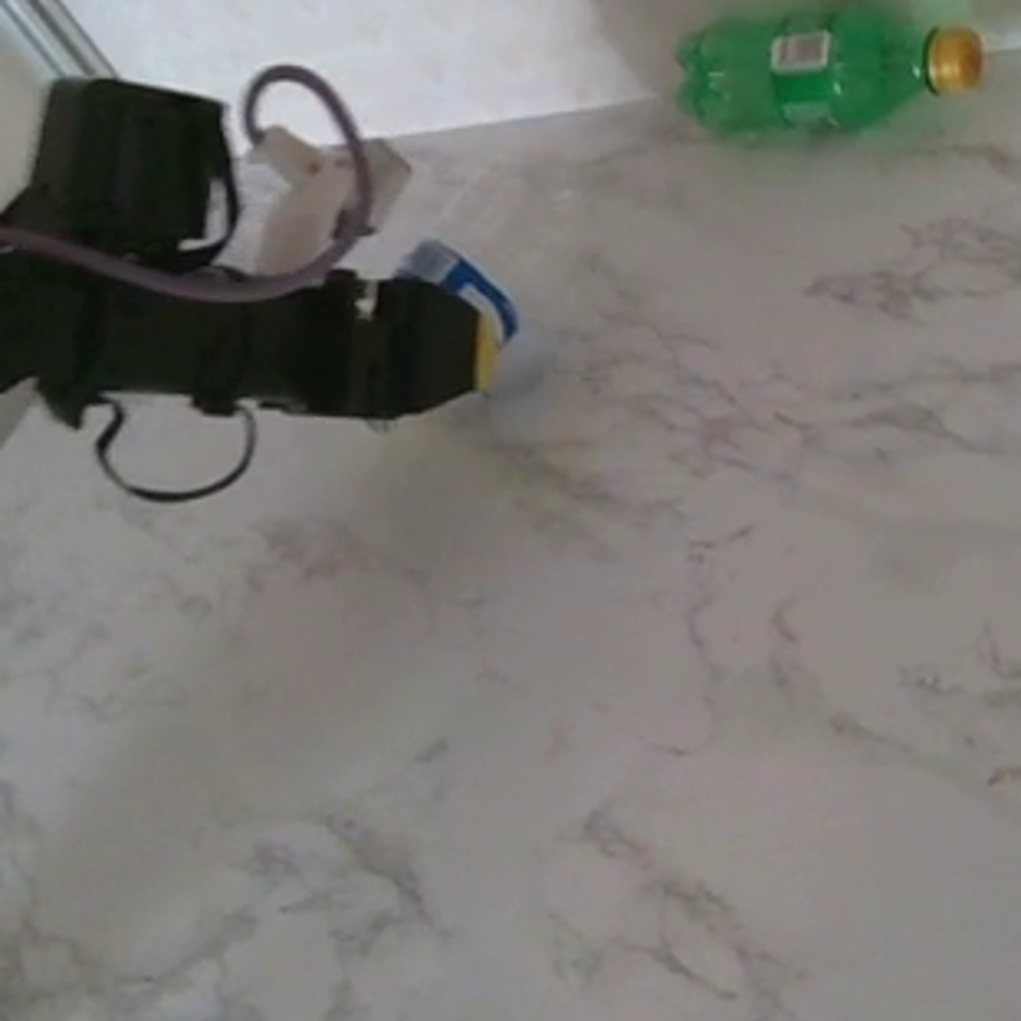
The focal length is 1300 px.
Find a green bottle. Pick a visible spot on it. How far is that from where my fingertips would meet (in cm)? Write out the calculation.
Where the fingertips would meet: pixel (506, 851), depth ~ 9.3 cm
Green bottle: pixel (815, 70), depth ~ 64.4 cm
Forward = object depth - fingertip depth = 64.4 - 9.3 = 55.1 cm
Right of the fingertips ~ 15.8 cm
Down from the fingertips ~ -17.7 cm
Straight-line distance = sqrt(forward**2 + right**2 + down**2) = sqrt(55.1**2 + 15.8**2 + (-17.7)**2) = 60.0 cm
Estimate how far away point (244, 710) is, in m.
0.595
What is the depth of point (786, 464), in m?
0.544
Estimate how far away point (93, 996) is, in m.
0.520
